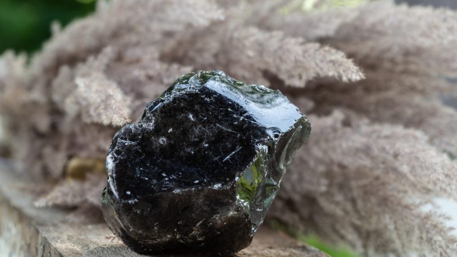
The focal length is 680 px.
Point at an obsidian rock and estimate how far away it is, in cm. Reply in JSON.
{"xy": [201, 165], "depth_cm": 27.9}
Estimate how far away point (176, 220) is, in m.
0.28
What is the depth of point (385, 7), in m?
0.38
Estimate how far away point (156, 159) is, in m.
0.28
